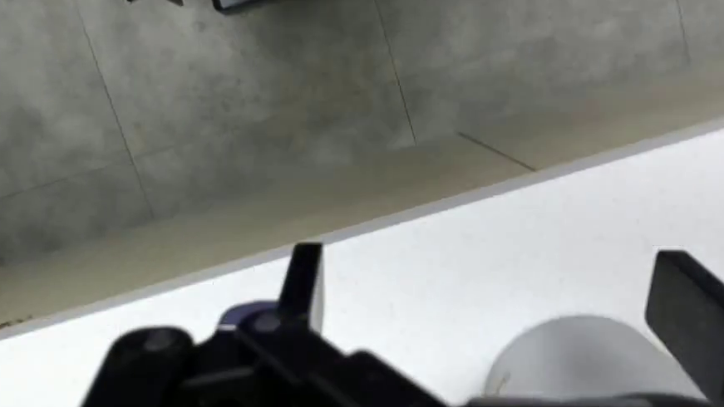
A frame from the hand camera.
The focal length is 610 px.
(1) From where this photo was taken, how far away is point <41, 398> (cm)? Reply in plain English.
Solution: Relative to the camera, point <41, 398> sits at a depth of 49.5cm.
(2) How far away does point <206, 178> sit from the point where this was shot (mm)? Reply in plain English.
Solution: From the viewpoint of this photo, point <206, 178> is 1388mm away.
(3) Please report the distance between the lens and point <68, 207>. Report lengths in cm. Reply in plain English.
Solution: The camera is separated from point <68, 207> by 141.3cm.
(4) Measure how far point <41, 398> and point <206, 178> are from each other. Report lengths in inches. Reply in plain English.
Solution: Point <206, 178> lies at a distance from point <41, 398> of about 36.3in.
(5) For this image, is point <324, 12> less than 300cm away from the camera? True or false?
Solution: true
